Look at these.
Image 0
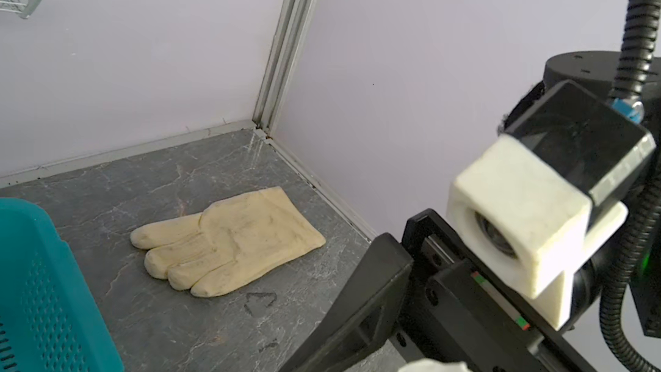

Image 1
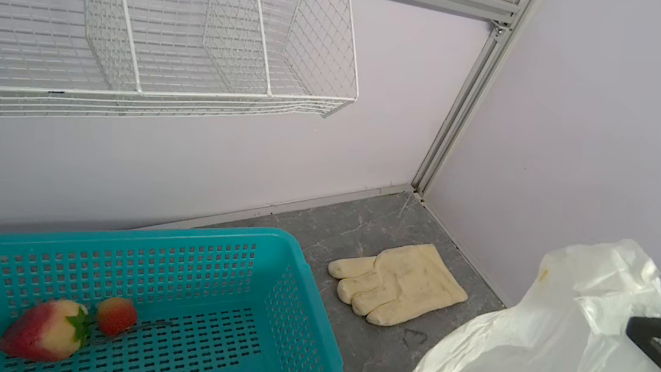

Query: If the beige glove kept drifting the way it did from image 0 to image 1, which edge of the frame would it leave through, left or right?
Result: Right
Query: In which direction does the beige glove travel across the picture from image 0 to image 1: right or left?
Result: Right
